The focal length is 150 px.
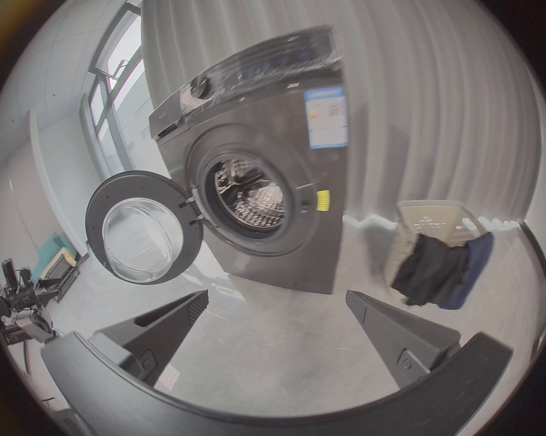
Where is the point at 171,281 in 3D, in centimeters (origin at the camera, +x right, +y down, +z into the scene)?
(-67.8, 42.3, 82.7)

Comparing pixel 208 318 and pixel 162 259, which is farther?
pixel 208 318

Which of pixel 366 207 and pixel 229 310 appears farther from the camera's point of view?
pixel 366 207

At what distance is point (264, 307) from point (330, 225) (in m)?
0.494

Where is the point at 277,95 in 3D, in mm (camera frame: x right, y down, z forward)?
(8, -233, 233)

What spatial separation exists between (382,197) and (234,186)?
2.971 ft

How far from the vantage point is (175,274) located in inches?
20.56

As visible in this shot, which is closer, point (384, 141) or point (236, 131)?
point (236, 131)

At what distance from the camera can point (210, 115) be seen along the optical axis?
294mm

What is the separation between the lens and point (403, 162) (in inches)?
24.23

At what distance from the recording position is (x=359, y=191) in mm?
814

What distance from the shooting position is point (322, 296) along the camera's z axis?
23.71 inches

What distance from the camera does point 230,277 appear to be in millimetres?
792

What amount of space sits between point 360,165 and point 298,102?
667 millimetres

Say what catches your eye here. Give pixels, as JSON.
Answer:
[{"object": "black garment", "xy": [429, 269]}]

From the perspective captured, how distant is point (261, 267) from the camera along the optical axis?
617mm

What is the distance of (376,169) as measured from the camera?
28.81 inches

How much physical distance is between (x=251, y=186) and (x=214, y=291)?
1.956 feet
